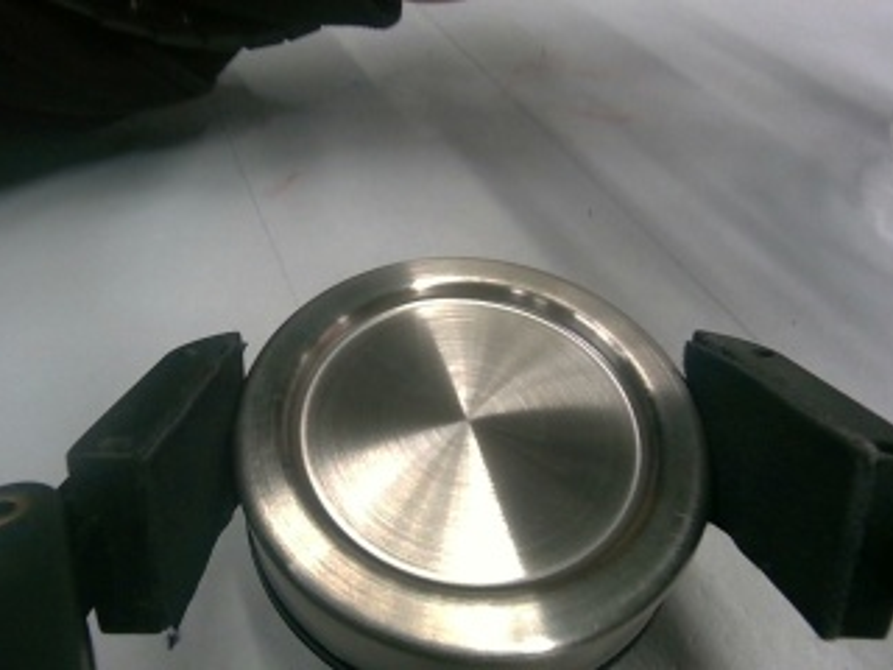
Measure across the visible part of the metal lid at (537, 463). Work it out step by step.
Real span: about 5.8 cm
Opposite edges: (238, 463), (701, 463)
Apparent span = 701 - 238 = 463 px
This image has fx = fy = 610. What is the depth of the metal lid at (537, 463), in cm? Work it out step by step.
Depth = focal length * real span / apparent span = 610 * 5.8 / 463 = 7.6 cm
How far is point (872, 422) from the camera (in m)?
0.066
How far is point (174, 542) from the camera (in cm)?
6.8
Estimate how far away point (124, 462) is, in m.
0.061
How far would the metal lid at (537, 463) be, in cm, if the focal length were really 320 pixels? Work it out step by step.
Depth = focal length * real span / apparent span = 320 * 5.8 / 463 = 4.0 cm
